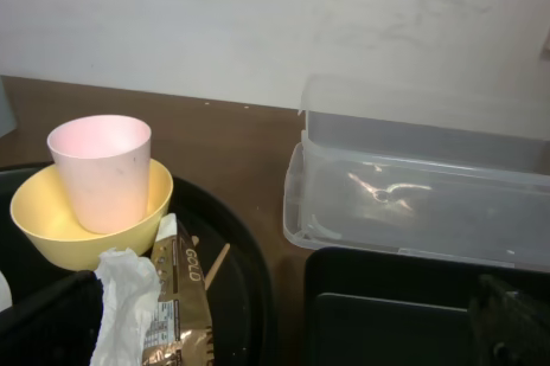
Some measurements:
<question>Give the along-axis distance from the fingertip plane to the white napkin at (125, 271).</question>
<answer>about 99 mm</answer>
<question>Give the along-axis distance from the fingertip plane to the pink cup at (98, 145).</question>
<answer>about 233 mm</answer>
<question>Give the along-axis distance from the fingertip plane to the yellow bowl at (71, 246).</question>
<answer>about 141 mm</answer>
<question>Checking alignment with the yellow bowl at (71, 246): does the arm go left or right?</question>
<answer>left</answer>
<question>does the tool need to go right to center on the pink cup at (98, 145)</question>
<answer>no</answer>
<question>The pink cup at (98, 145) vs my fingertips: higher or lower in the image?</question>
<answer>higher</answer>
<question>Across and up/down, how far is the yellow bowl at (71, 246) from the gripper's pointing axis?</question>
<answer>148 mm to the left, 99 mm down</answer>
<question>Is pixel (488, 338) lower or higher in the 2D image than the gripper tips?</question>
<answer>lower</answer>
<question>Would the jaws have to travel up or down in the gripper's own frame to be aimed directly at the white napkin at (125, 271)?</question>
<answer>down</answer>
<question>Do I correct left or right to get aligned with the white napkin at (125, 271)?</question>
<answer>left</answer>
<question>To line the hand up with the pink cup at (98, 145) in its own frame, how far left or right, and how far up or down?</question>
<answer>162 mm to the left, 62 mm down</answer>
